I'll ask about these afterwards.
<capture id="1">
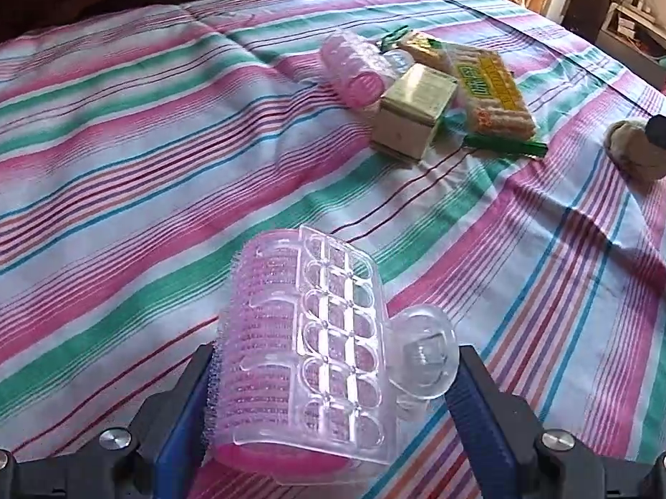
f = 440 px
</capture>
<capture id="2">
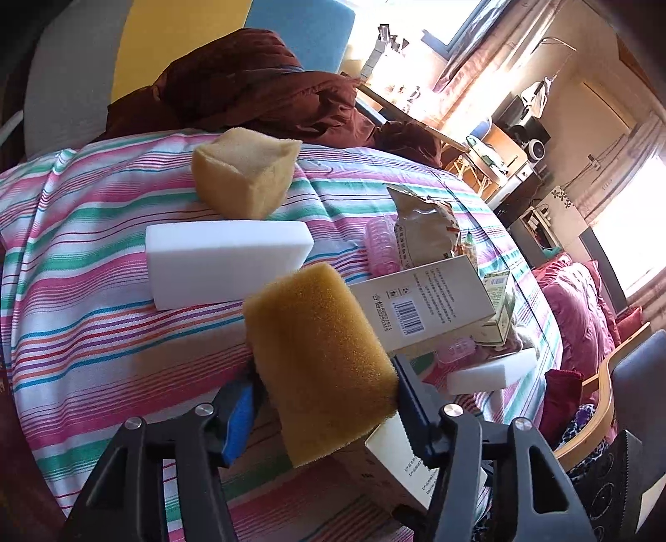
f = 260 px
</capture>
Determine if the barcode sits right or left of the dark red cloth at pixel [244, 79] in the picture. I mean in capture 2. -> Right
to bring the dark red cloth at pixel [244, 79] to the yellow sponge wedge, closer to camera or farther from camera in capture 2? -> Closer
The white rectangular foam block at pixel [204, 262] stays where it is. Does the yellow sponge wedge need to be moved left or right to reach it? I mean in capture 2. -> Left
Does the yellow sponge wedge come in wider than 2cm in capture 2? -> Yes
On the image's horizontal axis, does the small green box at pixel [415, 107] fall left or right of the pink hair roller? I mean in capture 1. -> Right
